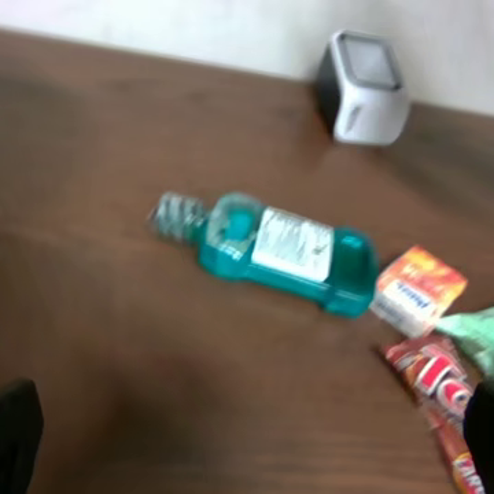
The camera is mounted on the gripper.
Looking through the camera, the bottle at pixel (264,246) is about 33.0 centimeters away.
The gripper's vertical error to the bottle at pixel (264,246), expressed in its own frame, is 7.2 centimeters down.
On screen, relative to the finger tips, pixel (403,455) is lower.
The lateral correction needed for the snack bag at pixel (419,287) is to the right.
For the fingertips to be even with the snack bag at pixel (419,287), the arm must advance 22.9 centimeters.
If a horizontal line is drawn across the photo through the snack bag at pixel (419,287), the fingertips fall below it.
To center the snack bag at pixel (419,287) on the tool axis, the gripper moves 13.2 centimeters to the right and 10.9 centimeters down.
